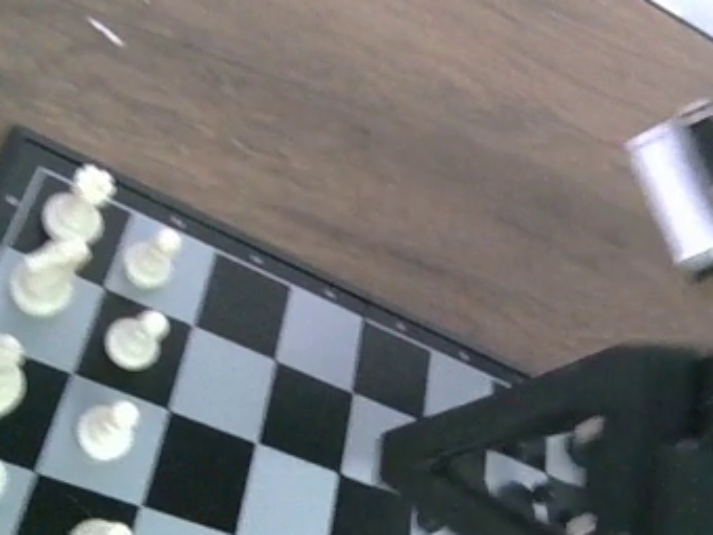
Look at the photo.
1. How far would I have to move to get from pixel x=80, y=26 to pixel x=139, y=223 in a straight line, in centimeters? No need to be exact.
10
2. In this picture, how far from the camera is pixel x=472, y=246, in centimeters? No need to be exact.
40
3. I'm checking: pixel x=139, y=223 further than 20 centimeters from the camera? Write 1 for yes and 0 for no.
1
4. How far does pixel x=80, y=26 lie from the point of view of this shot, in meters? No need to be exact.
0.33
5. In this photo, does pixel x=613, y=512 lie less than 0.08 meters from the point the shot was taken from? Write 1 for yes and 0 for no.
0
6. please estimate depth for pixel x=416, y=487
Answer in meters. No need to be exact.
0.21
